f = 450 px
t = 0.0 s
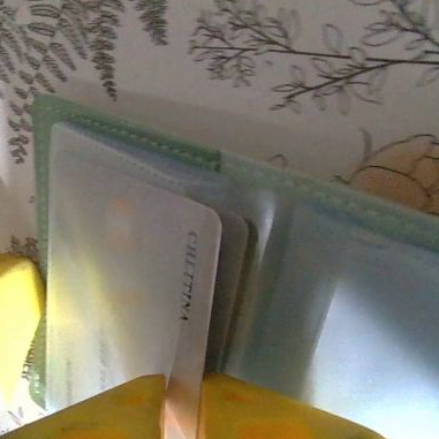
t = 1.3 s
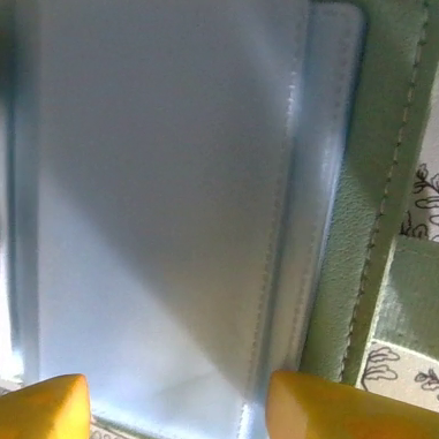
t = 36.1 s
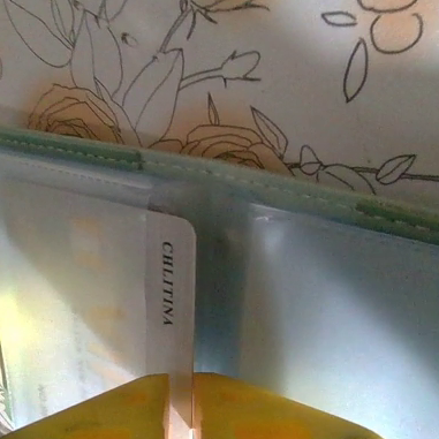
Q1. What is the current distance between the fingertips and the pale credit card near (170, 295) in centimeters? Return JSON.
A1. {"result_cm": 2.3}

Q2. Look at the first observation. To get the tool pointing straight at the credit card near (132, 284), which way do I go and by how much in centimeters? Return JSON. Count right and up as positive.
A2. {"right_cm": -1.1, "up_cm": 1.7}

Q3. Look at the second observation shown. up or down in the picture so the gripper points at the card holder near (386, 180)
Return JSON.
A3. {"result": "up"}

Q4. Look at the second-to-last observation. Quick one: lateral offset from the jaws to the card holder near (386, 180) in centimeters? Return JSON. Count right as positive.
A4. {"right_cm": 3.4}

